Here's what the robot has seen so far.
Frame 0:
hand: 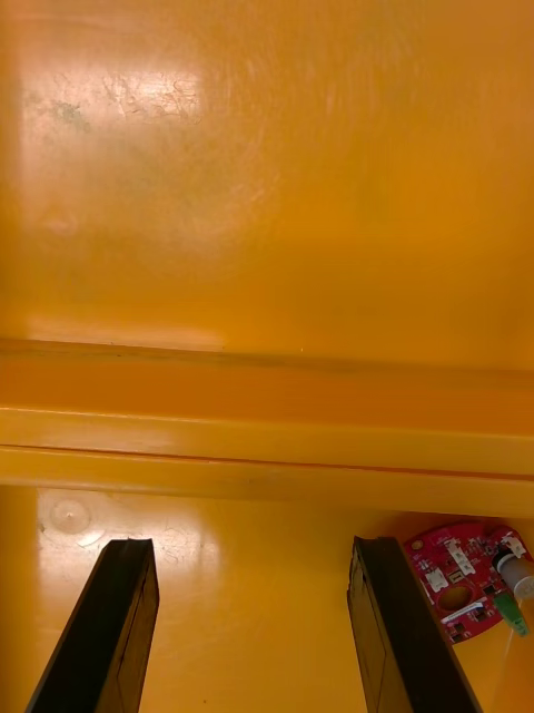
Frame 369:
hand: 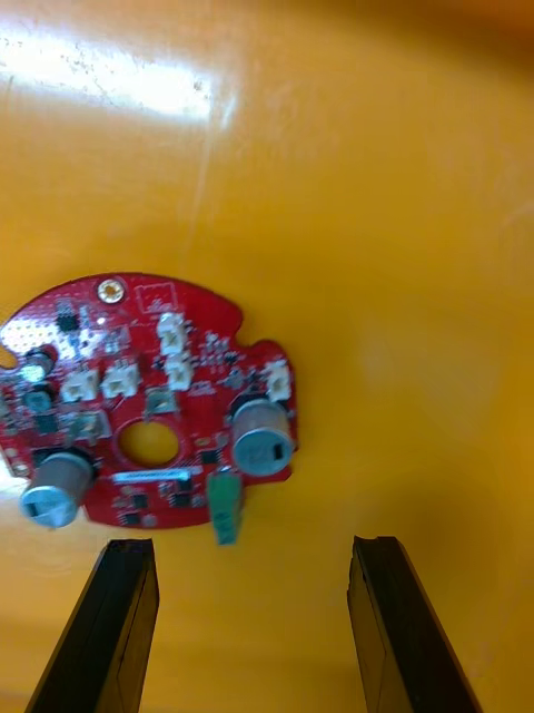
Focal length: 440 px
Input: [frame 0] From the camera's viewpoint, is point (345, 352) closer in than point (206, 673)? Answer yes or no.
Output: Yes
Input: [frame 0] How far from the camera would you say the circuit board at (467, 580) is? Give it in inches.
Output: 9.1 inches
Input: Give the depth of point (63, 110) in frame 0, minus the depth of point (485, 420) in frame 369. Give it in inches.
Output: 1.5 inches
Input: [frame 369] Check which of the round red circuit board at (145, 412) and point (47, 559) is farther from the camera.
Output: Point (47, 559)
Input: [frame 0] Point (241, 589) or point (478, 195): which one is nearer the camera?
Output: Point (478, 195)
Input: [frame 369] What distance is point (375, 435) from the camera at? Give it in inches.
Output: 5.7 inches
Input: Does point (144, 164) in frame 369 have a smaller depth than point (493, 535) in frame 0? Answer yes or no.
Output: Yes
